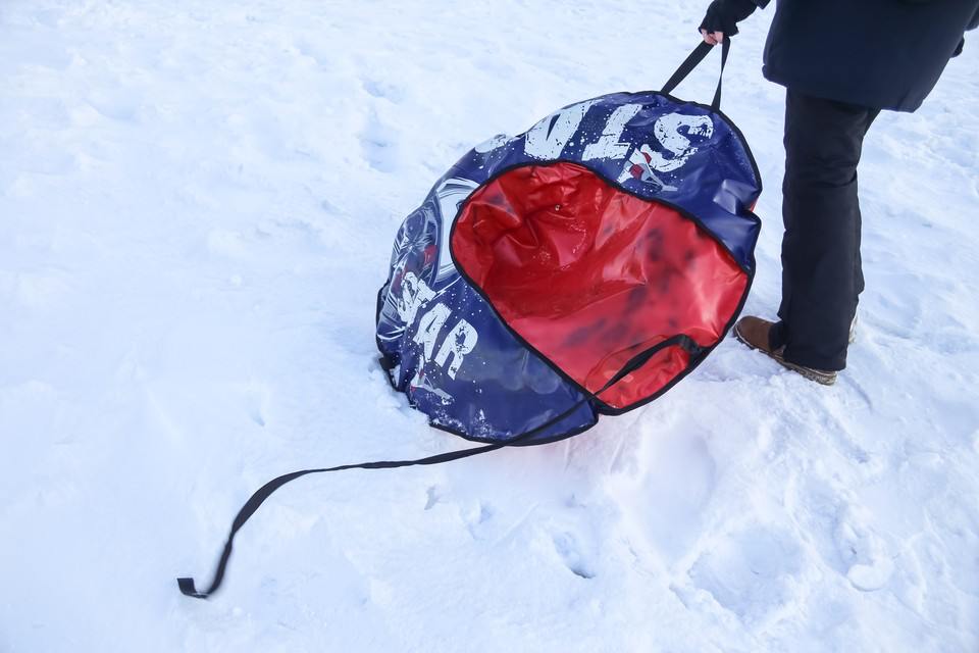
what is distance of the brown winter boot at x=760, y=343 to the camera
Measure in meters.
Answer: 2.18
